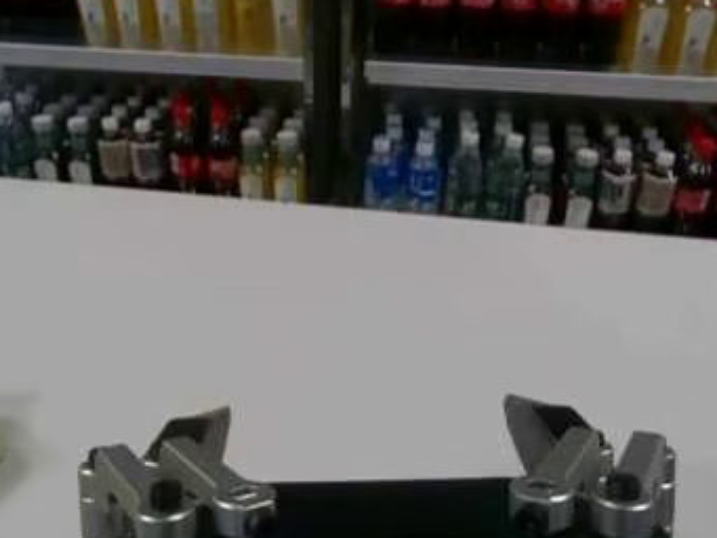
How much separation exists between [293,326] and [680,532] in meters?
0.25

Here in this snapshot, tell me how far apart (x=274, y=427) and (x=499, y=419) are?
0.406 ft

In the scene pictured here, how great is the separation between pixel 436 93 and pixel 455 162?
0.23 metres

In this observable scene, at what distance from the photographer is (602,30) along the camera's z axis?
46.96 inches

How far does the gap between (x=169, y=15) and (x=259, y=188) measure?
0.35 m

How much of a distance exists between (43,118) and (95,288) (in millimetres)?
1062

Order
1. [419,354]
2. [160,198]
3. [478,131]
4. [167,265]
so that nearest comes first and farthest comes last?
[419,354], [167,265], [160,198], [478,131]

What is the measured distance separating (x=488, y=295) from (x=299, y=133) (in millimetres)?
954

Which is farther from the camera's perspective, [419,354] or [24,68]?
[24,68]

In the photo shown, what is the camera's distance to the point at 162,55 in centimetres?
126.7

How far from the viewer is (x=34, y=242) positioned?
53.3 cm

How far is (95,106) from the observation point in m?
1.47

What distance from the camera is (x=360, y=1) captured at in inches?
46.06

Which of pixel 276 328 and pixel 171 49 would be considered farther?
pixel 171 49

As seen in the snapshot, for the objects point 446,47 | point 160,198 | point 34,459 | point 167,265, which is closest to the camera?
point 34,459

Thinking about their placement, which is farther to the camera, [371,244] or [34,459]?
[371,244]

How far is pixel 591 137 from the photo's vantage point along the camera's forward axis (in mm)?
1378

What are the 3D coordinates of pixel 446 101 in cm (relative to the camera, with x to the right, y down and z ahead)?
(18.4, -34.9, 145.8)

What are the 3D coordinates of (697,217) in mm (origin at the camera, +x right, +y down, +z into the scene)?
(625, -95, 1287)

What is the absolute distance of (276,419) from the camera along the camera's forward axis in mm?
381

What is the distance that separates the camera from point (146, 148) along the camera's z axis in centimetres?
137.1

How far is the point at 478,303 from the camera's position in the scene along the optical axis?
482mm

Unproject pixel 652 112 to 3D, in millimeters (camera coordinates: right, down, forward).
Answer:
(598, -318, 1415)
